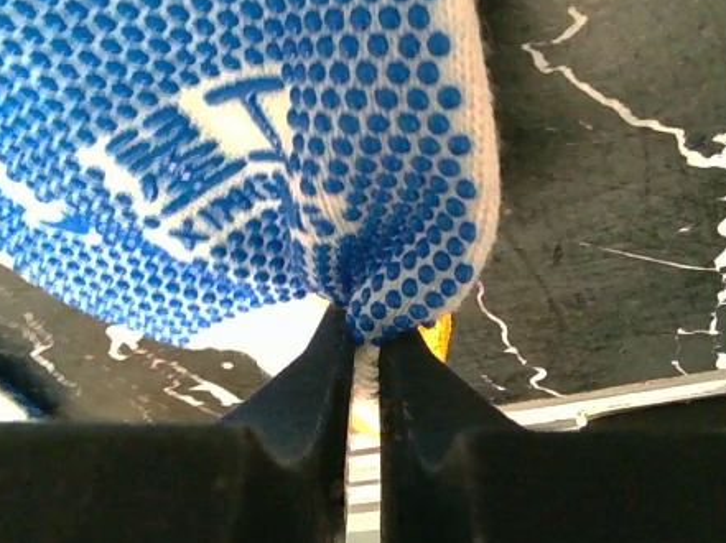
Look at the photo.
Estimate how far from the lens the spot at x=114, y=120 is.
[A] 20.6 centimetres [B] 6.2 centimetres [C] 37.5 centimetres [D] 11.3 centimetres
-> [D] 11.3 centimetres
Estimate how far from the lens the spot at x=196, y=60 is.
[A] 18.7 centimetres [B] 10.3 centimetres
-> [B] 10.3 centimetres
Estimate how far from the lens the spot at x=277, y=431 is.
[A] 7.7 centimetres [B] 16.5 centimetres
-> [A] 7.7 centimetres
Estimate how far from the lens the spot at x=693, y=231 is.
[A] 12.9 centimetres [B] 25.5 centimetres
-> [A] 12.9 centimetres
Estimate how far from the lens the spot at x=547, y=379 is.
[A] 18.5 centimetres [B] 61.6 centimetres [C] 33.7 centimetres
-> [A] 18.5 centimetres
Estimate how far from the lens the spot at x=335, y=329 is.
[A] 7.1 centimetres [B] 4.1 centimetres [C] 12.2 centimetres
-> [C] 12.2 centimetres
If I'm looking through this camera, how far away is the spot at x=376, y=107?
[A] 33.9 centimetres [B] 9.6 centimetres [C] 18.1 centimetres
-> [B] 9.6 centimetres
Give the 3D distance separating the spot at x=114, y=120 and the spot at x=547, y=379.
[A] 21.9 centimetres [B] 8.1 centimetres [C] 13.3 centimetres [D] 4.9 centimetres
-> [C] 13.3 centimetres
